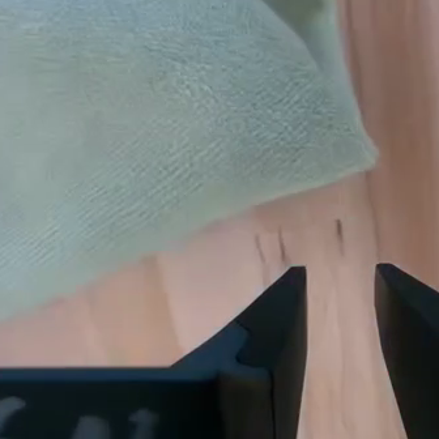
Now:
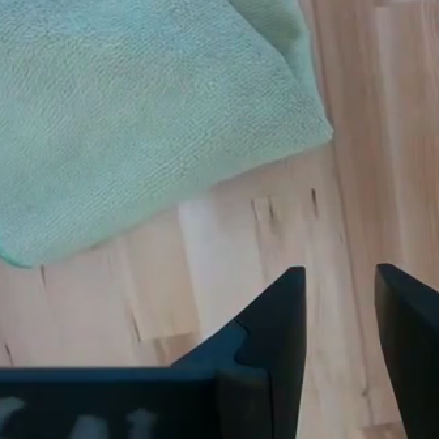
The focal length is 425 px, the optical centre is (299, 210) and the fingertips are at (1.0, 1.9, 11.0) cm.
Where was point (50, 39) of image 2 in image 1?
out of view
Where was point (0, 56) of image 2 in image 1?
out of view
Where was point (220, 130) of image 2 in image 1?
[213, 156]
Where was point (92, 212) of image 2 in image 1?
[30, 268]
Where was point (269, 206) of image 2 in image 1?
[280, 245]
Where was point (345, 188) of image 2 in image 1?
[382, 219]
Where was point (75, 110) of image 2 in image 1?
out of view
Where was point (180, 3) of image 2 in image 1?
out of view
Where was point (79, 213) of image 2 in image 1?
[12, 270]
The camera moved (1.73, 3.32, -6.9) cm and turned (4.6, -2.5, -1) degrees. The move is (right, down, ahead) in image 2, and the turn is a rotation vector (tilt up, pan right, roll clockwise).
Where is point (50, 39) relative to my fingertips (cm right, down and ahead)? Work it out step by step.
Same point in image 1: out of view, so can't triangulate
Estimated depth ≈ 20.8 cm
Right of the camera ≈ -12.4 cm
Down from the camera ≈ -8.5 cm
Offset = (right, down, depth) - fingertips = (-12.4, -8.5, 20.8) - (1.0, 1.9, 11.0) = (-13.4, -10.4, 9.8) cm
Would closing now pinch that exact spot? no
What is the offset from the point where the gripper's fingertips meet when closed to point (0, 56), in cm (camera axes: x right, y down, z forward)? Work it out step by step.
Same point in image 1: out of view, so can't triangulate
Estimated depth ≈ 21.5 cm
Right of the camera ≈ -15.3 cm
Down from the camera ≈ -7.9 cm
Offset = (right, down, depth) - fingertips = (-15.3, -7.9, 21.5) - (1.0, 1.9, 11.0) = (-16.3, -9.8, 10.5) cm
Would closing now pinch that exact spot? no
